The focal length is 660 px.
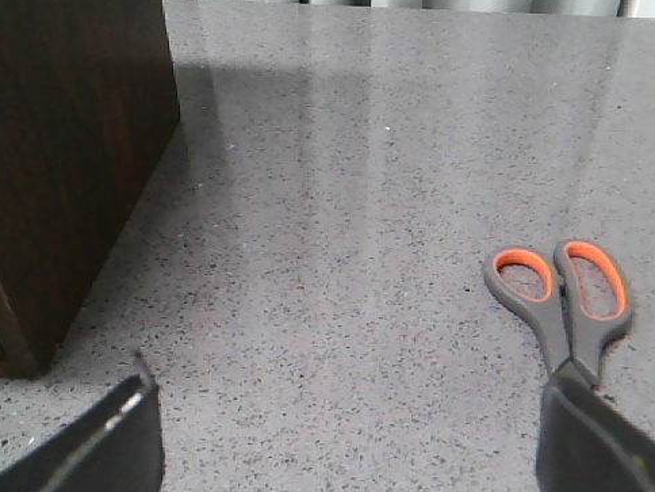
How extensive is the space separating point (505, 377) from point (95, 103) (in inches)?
10.14

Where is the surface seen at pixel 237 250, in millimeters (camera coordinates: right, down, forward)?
(-54, 2, 401)

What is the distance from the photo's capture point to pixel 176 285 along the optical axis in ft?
1.244

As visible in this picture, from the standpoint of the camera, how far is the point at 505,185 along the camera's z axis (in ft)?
1.466

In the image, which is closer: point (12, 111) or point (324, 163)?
point (12, 111)

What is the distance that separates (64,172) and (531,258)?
0.254 m

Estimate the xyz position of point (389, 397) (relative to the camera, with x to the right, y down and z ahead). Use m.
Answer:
(0.030, 0.073, 0.317)

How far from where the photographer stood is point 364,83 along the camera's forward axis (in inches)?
22.20

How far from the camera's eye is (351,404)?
315 mm

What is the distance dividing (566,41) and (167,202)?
0.410 meters

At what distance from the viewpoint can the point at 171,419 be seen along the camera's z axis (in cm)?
31.2

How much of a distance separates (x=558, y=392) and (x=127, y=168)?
0.357 m

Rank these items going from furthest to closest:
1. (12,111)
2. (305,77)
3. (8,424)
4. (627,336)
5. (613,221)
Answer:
(305,77) > (613,221) > (627,336) > (8,424) > (12,111)

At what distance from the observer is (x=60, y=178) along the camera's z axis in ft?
1.082

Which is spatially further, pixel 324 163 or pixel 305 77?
pixel 305 77

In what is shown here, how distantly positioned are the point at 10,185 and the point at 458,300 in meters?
0.227

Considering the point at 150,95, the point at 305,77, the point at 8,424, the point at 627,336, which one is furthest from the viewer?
the point at 305,77

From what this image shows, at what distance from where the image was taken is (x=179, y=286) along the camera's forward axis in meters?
0.378

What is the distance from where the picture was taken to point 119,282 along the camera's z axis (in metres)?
0.381

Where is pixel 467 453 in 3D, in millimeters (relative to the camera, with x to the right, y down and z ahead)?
(62, 92, 294)

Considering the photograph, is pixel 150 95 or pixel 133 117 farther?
pixel 150 95

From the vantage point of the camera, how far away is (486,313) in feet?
1.173

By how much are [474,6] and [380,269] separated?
0.414 m
